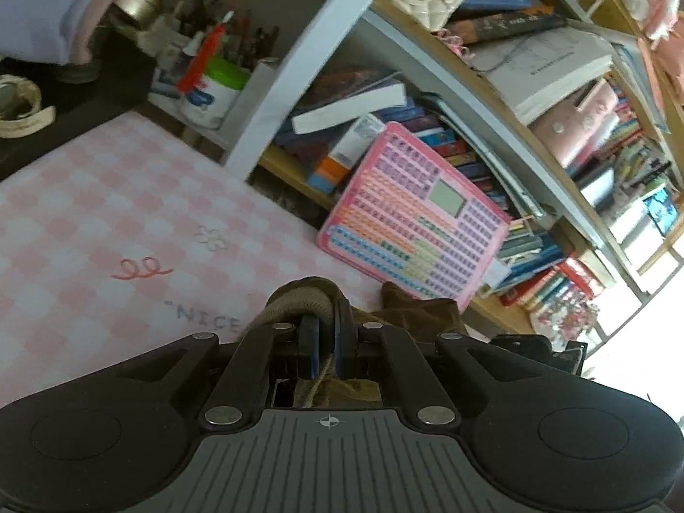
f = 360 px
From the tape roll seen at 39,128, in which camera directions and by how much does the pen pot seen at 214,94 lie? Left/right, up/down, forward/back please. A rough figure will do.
Right: 0.11 meters; up: 0.11 meters; forward: 0.26 meters
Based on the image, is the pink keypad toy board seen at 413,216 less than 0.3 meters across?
Yep
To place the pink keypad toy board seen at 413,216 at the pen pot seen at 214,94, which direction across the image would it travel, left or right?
Left
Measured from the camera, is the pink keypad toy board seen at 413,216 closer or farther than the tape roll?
Farther
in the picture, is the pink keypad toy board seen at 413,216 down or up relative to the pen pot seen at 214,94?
Down
